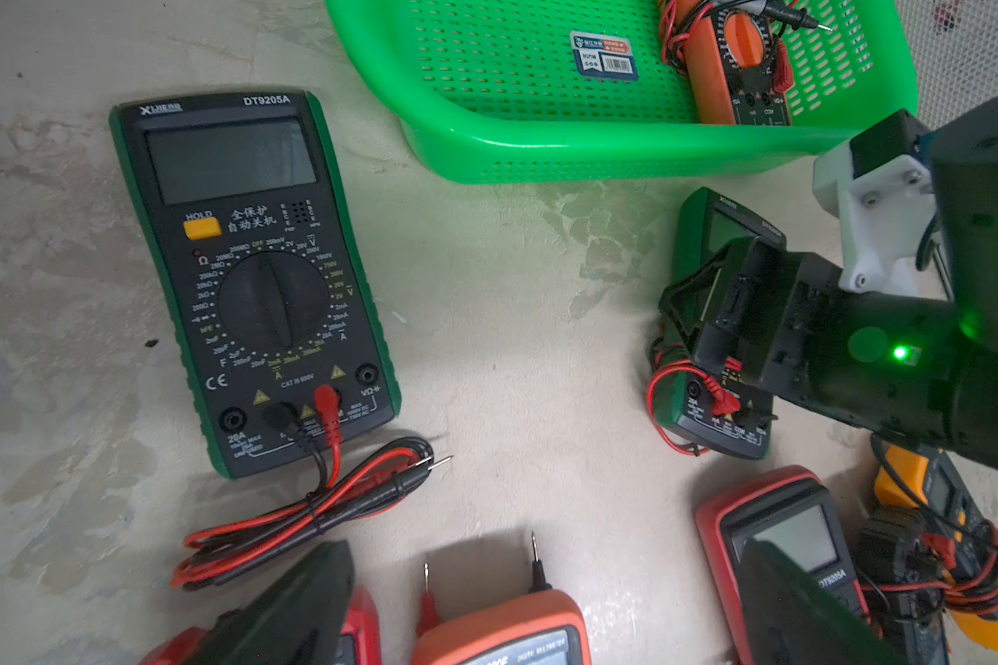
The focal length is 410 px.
(1) For the orange multimeter seen at x=735, y=57, give the up-or-down offset from the gripper's boresight in the wrist image. No need to be exact.
Solution: 12 cm up
(2) How far ahead along the tool axis is the orange multimeter seen at x=735, y=57 from the TCP? No need to be exact.
Solution: around 29 cm
(3) To point the jaws dead-on at the green basket seen at x=552, y=146, how much should they move horizontally and vertically in the end effector's frame? No need to be exact.
Solution: 0 cm right, 7 cm up
(4) Is the separation between the green-edged multimeter seen at x=715, y=412 and the tool tip below 28 cm? (yes/no)
Solution: yes
(5) What advance is still needed to bring the fingertips level with the green basket seen at x=552, y=146? No need to be exact.
Solution: around 12 cm
